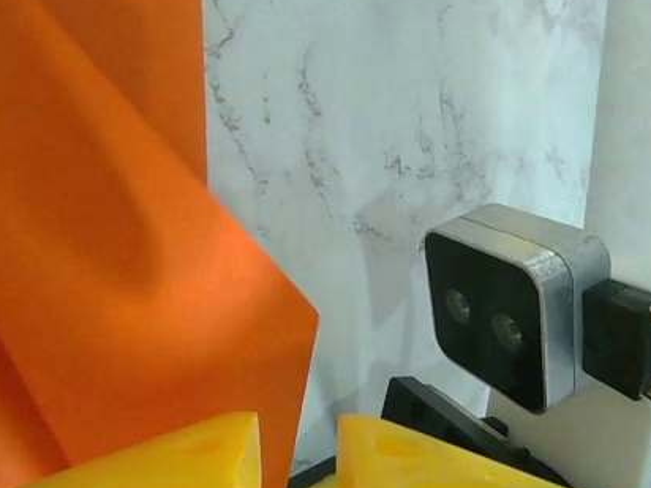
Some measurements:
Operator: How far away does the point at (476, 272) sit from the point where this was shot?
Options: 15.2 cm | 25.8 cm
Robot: 15.2 cm
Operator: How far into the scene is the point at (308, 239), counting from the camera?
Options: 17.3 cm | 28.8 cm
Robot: 17.3 cm
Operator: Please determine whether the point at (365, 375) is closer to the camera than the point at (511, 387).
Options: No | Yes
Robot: No
